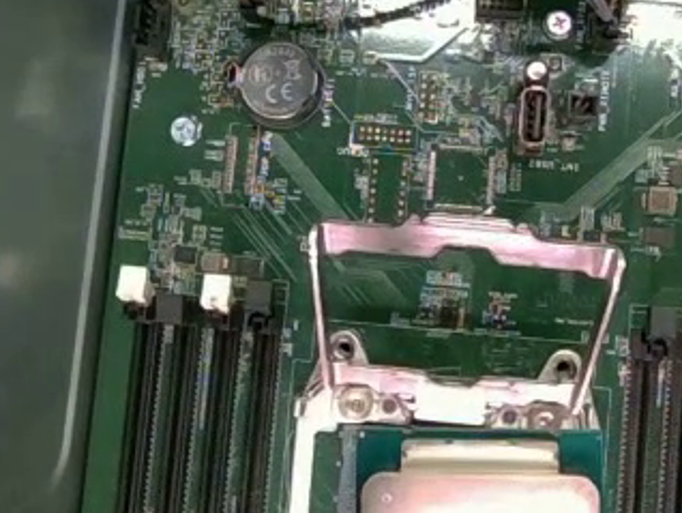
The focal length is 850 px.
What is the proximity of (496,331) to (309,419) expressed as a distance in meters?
0.052

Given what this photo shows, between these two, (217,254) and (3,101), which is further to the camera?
(217,254)

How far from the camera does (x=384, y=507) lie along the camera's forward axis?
0.146 meters

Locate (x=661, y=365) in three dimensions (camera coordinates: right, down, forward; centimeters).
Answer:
(7.8, 2.7, 20.4)

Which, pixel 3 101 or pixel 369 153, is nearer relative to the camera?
pixel 3 101

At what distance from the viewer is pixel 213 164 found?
0.224 meters

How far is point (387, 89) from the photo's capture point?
0.715 feet

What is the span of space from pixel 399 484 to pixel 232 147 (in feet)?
0.355

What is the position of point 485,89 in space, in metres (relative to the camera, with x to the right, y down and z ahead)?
(0.037, -0.043, 0.215)

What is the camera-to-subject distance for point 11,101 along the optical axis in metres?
0.175

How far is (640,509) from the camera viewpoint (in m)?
0.206

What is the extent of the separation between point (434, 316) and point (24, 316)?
3.74 inches

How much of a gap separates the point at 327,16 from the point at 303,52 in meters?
0.014

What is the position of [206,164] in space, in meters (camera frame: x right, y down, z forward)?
(-0.034, -0.024, 0.224)

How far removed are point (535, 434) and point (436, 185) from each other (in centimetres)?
7.9

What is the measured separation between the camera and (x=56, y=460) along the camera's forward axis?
8.57 inches

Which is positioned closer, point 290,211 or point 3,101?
point 3,101

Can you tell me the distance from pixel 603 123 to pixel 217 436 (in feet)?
0.412

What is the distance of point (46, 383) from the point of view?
8.11 inches

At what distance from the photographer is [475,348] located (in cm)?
21.4

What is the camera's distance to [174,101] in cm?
22.5
